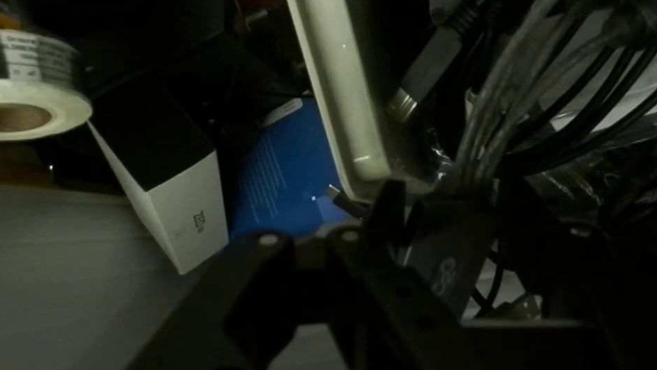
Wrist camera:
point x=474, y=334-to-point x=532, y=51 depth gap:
2.8 in
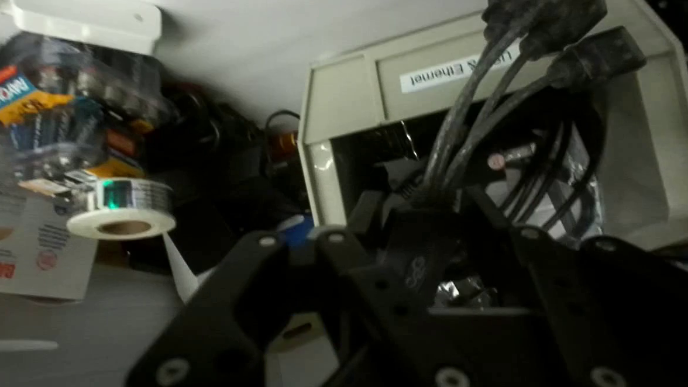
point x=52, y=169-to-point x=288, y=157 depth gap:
7.7 in
